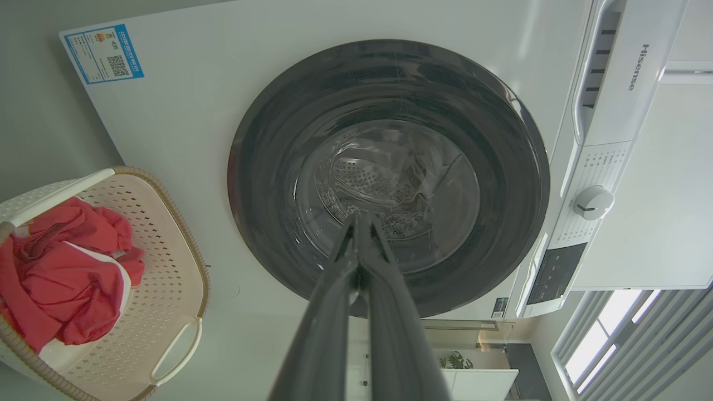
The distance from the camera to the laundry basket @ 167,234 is 445 mm.
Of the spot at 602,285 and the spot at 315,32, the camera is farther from the spot at 602,285.
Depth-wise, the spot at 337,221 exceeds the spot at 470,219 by 88 mm.
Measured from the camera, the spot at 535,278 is 543 mm away.
